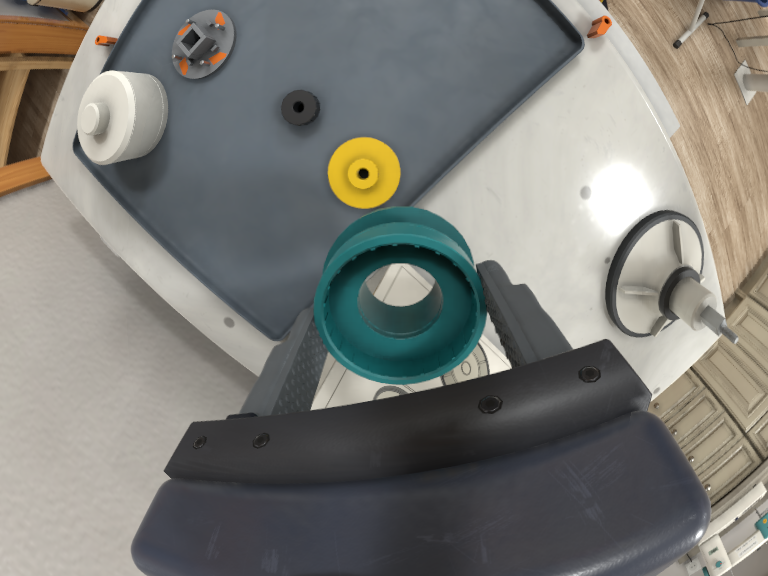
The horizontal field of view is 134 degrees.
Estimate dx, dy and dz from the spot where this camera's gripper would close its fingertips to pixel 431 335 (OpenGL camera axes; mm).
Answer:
(17, -17, -9)

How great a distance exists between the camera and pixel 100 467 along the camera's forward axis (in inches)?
9.21

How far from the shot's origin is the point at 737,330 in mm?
1004

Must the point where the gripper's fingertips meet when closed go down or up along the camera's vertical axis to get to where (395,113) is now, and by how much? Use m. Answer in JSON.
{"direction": "up", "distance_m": 0.142}

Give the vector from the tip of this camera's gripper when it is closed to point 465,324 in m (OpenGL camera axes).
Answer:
(0.033, -0.011, -0.004)

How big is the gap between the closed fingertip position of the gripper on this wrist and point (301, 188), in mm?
156

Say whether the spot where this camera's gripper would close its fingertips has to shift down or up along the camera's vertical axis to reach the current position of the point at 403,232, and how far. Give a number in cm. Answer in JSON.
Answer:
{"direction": "up", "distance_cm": 2.9}

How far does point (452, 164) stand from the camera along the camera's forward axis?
0.234 metres

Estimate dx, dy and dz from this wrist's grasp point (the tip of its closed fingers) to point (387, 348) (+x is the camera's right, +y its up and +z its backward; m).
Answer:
(-0.006, -0.024, -0.013)

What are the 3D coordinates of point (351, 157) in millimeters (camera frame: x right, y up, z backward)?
(-25, 102, -242)

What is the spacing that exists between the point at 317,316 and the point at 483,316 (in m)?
0.074

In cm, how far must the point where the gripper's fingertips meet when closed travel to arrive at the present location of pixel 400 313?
3.5

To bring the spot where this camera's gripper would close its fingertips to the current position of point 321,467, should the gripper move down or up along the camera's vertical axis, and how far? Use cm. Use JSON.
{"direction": "down", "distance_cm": 2.7}

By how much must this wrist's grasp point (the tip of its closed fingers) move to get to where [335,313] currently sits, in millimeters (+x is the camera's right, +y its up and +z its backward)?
(-32, -5, -6)

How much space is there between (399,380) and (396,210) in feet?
0.277

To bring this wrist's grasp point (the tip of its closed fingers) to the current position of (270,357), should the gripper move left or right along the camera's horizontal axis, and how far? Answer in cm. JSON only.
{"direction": "left", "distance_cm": 5.3}

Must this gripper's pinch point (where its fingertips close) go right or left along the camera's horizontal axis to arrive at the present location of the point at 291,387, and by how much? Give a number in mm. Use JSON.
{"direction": "left", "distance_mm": 41}

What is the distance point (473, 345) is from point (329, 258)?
0.084 m

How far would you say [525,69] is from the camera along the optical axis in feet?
0.669

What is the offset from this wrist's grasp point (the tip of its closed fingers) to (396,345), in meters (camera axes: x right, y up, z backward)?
(-0.001, -0.022, -0.012)
